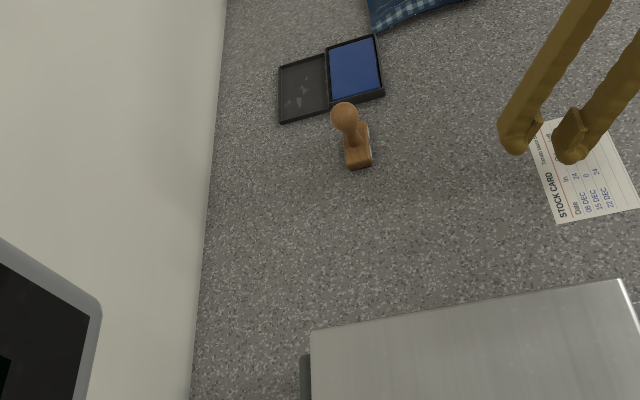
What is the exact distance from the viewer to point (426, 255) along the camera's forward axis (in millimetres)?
557

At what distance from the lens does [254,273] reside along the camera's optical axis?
24.21 inches

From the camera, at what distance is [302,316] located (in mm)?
565

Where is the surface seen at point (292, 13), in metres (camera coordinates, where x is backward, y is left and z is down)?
(-0.866, 0.043, -0.290)

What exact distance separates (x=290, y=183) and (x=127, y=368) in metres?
0.28

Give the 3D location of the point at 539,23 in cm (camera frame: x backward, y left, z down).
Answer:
(-68.0, -26.8, -21.6)

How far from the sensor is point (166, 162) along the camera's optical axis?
62.6 cm

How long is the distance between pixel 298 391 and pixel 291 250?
6.11 inches

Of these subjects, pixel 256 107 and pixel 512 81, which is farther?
pixel 256 107

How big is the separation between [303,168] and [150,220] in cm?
19.7

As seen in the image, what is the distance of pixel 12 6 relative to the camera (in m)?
0.45

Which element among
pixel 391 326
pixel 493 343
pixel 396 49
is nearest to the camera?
pixel 493 343

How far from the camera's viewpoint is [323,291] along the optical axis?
57.3 cm

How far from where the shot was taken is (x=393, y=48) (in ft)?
2.44

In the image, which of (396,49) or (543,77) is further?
(396,49)

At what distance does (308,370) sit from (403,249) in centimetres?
18.1

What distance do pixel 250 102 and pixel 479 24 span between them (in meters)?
0.32

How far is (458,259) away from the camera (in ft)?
1.78

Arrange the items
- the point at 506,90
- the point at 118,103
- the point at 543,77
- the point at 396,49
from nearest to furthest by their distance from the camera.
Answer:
the point at 543,77 → the point at 118,103 → the point at 506,90 → the point at 396,49

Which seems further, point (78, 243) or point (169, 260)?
point (169, 260)

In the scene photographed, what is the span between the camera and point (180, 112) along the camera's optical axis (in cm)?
68.8

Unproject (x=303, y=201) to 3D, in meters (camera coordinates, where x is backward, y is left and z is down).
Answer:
(-0.649, 0.019, 0.002)

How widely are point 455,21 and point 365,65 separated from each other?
0.13 m
